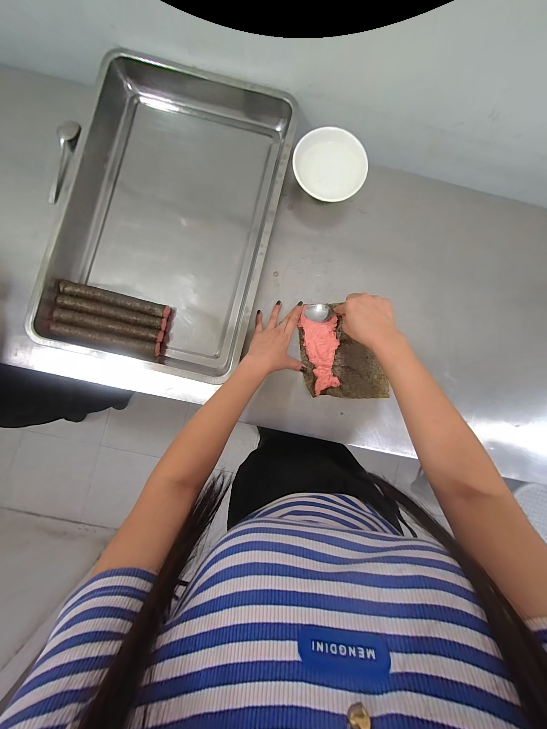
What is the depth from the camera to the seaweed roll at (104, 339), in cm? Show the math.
Edge pixels: (48, 327), (160, 351)
Actual size across the view ≈ 22.3 cm
Size in the image = √((160 − 48)² + (351 − 327)²) = 115 px
Focal length ≈ 240 px
Depth = focal length × actual size ÷ size in the image = 240 × 22.3 ÷ 115 = 46.5 cm
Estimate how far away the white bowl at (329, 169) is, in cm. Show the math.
Edge pixels: (330, 126), (330, 203)
Actual size across the view ≈ 15.5 cm
Size in the image = 203 − 126 = 77 px
Depth = focal length × actual size ÷ size in the image = 240 × 15.5 ÷ 77 = 48.3 cm
